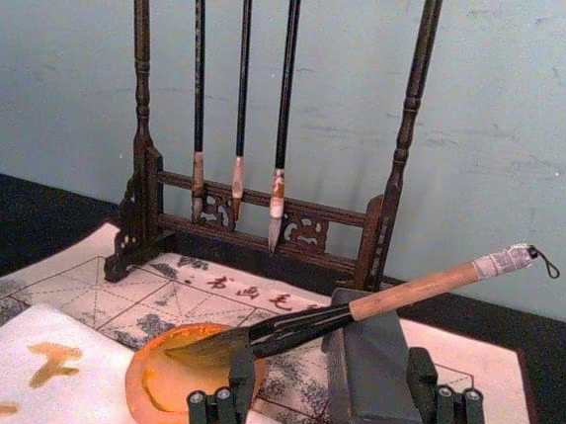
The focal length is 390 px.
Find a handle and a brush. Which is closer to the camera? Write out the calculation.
Handle: pixel (515, 257), depth ≈ 22.6 cm
Brush: pixel (278, 335), depth ≈ 26.8 cm
Depths: 22.6 < 26.8
Closer to the camera: handle
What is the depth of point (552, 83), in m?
0.358
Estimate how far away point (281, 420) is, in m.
0.259
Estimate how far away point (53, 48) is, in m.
0.541
